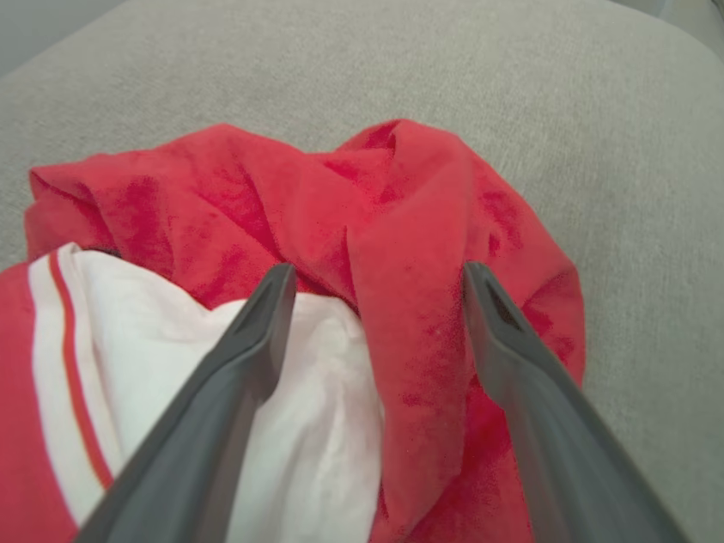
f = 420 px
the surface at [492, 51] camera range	332mm
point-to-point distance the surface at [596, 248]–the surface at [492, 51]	201mm
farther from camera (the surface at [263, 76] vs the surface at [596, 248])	The surface at [263, 76]
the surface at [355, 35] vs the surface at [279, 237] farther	The surface at [355, 35]
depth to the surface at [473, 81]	304mm
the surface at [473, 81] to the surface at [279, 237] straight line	226mm
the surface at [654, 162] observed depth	270mm
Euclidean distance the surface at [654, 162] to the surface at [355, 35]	239mm
